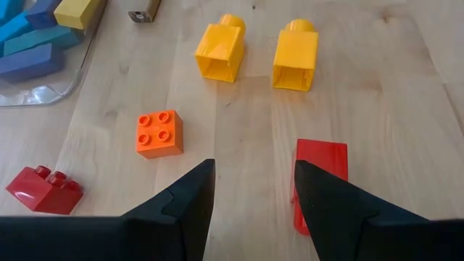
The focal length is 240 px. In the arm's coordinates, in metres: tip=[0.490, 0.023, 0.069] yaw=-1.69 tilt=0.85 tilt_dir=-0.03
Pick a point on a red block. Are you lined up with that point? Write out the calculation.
Red block: pixel (328, 154)
Spot straight below the gripper: (258, 204)
Gap right in the picture ≈ 0.046 m
Gap up in the picture ≈ 0.023 m
Picture right, in the arm's axes = (cos(yaw), sin(yaw)) = (cos(-1.69), sin(-1.69)) = (-0.119, -0.993)
Picture up, in the arm's axes = (-sin(yaw), cos(yaw)) = (0.993, -0.119)
Move = gap right × picture right + gap up × picture up = 0.046 × (-0.119, -0.993) + 0.023 × (0.993, -0.119) = (0.017, -0.048) m
New position = tip + move = (0.490, 0.023) + (0.017, -0.048) = (0.507, -0.025) m
Distance to move = √(0.017² + (-0.048)²) = 0.051 m
Lined up (within 0.02 m)? 0.051 ≥ 0.02, so no
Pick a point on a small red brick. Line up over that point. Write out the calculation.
Small red brick: pixel (43, 190)
Spot straight below the gripper: (258, 204)
Gap right in the picture ≈ -0.147 m
Gap up in the picture ≈ 0.007 m
Picture right, in the arm's axes = (cos(yaw), sin(yaw)) = (cos(-1.69), sin(-1.69)) = (-0.119, -0.993)
Picture up, in the arm's axes = (-sin(yaw), cos(yaw)) = (0.993, -0.119)
Move = gap right × picture right + gap up × picture up = -0.147 × (-0.119, -0.993) + 0.007 × (0.993, -0.119) = (0.024, 0.145) m
New position = tip + move = (0.490, 0.023) + (0.024, 0.145) = (0.514, 0.168) m
Distance to move = √(0.024² + 0.145²) = 0.147 m
Lined up before moving (within 0.02 m)? 0.147 ≥ 0.02, so no
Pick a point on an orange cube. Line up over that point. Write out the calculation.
Orange cube: pixel (160, 132)
Spot straight below the gripper: (258, 204)
Gap right in the picture ≈ -0.072 m
Gap up in the picture ≈ 0.051 m
Picture right, in the arm's axes = (cos(yaw), sin(yaw)) = (cos(-1.69), sin(-1.69)) = (-0.119, -0.993)
Picture up, in the arm's axes = (-sin(yaw), cos(yaw)) = (0.993, -0.119)
Move = gap right × picture right + gap up × picture up = -0.072 × (-0.119, -0.993) + 0.051 × (0.993, -0.119) = (0.059, 0.065) m
New position = tip + move = (0.490, 0.023) + (0.059, 0.065) = (0.549, 0.088) m
Distance to move = √(0.059² + 0.065²) = 0.088 m
Lined up before moving (within 0.02 m)? 0.088 ≥ 0.02, so no
